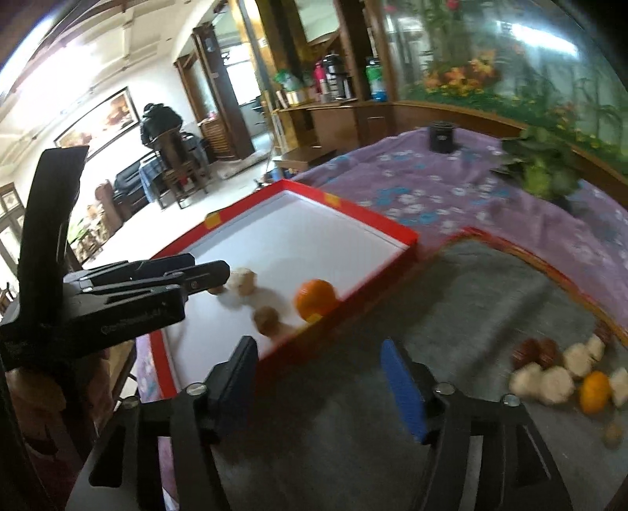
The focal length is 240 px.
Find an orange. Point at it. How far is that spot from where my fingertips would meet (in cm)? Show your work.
Where the fingertips would meet: at (318, 346), depth ≈ 12.9 cm
Orange: at (314, 297), depth ≈ 18.0 cm
Forward = object depth - fingertip depth = 18.0 - 12.9 = 5.1 cm
Right of the fingertips ≈ -0.2 cm
Down from the fingertips ≈ -2.3 cm
Total distance = sqrt(forward^2 + right^2 + down^2) = sqrt(5.1^2 + (-0.2)^2 + (-2.3)^2) = 5.6 cm
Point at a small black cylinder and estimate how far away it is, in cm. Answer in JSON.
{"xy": [441, 132], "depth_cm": 37.9}
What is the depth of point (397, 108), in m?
1.120
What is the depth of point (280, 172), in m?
1.577
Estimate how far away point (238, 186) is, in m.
2.536
